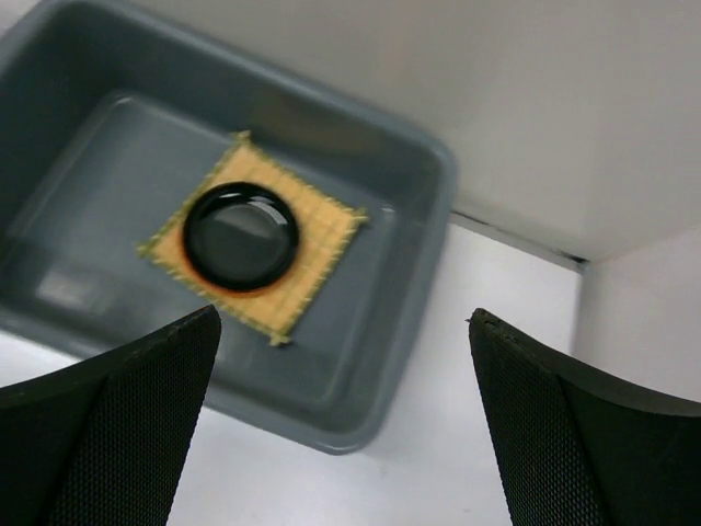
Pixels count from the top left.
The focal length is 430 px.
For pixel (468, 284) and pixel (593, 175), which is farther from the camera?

I'd go with pixel (468, 284).

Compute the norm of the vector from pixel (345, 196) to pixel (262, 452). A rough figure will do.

I'd say 14 inches.

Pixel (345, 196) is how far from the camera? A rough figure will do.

Approximately 25 inches.

